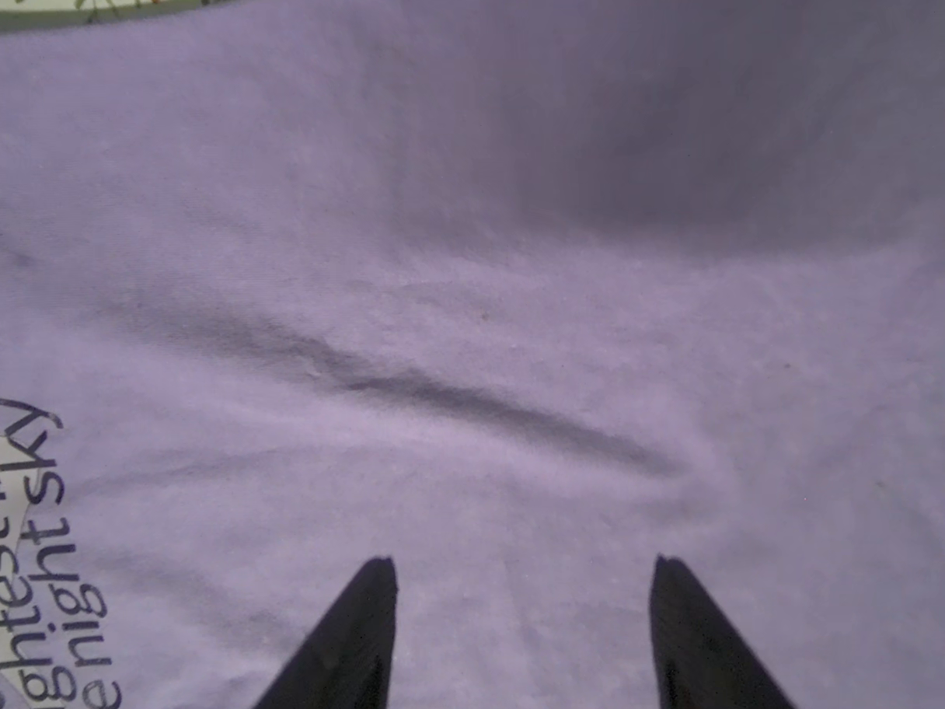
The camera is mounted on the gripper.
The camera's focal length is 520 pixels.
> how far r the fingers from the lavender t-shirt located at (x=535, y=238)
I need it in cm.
8.6 cm.
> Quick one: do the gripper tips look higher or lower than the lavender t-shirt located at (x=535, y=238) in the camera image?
Lower.
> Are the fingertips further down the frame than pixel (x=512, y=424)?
Yes.
